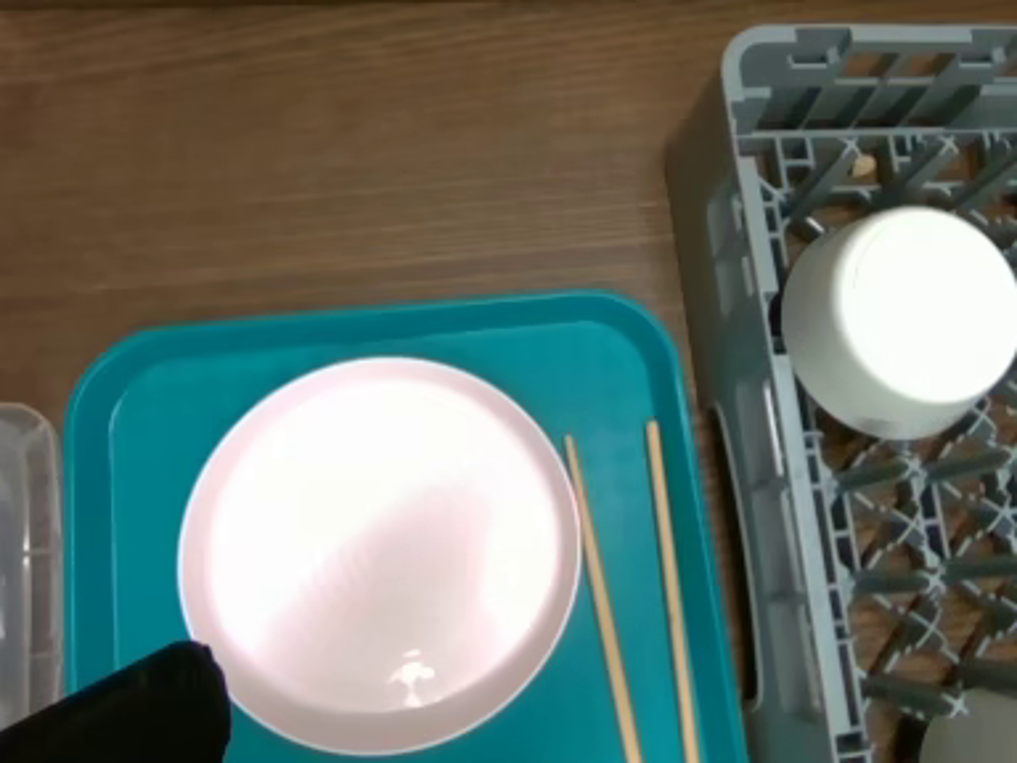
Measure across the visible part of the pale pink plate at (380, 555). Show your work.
Actual size ~ 18.8 cm
Edge pixels: (278, 390), (485, 720)
Size in pixels = sqrt((485 - 278)**2 + (720 - 390)**2) = 390 px
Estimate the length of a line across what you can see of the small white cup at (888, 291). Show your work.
Actual size ~ 10.4 cm
Edge pixels: (854, 222), (952, 419)
Size in pixels = sqrt((952 - 854)**2 + (419 - 222)**2) = 220 px
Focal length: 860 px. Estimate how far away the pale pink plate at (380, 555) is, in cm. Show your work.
Depth = focal length * actual size / size in pixels = 860 * 18.8 / 390 = 41.5 cm
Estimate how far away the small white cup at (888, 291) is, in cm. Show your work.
Depth = focal length * actual size / size in pixels = 860 * 10.4 / 220 = 40.7 cm
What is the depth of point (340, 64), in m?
0.486
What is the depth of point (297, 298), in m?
0.453
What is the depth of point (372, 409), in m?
0.439
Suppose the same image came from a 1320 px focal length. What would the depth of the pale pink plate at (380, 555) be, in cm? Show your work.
Depth = focal length * actual size / size in pixels = 1320 * 18.8 / 390 = 63.6 cm
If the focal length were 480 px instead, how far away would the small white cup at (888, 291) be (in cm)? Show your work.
Depth = focal length * actual size / size in pixels = 480 * 10.4 / 220 = 22.7 cm
